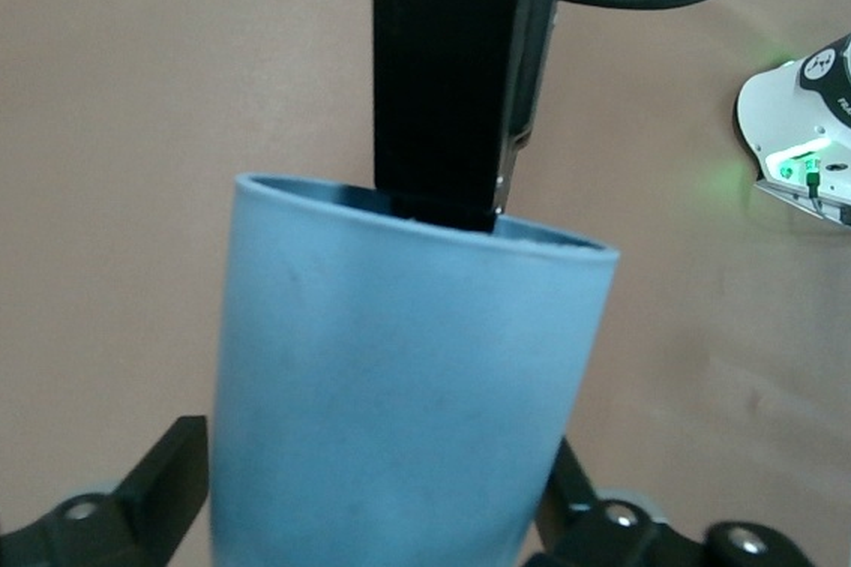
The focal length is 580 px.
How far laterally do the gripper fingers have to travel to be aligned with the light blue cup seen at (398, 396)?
1.0 centimetres to the right
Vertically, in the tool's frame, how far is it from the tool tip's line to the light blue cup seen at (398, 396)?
4.4 centimetres up
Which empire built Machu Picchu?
The Inca Empire
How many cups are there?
One
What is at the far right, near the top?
A white device with a green light
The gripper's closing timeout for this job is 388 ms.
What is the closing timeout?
388 ms
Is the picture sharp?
No, the image looks a little soft and grainy.
